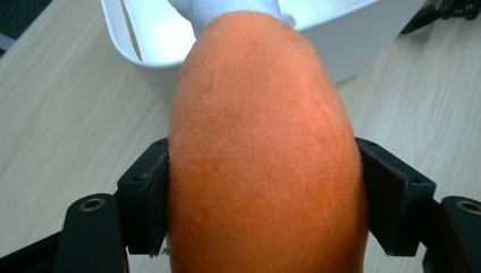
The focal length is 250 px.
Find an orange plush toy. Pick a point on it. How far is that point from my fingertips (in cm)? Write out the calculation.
Where the fingertips would meet: at (261, 153), depth ≈ 11.4 cm
Orange plush toy: at (268, 215), depth ≈ 6.5 cm
Forward = object depth - fingertip depth = 6.5 - 11.4 = -4.9 cm
Right of the fingertips ≈ -0.2 cm
Down from the fingertips ≈ 1.3 cm
Straight-line distance = √(forward² + right² + down²) = √((-4.9)² + (-0.2)² + 1.3²) = 5.1 cm
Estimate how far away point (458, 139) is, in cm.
26.9
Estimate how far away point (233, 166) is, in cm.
6.7
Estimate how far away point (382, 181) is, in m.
0.075
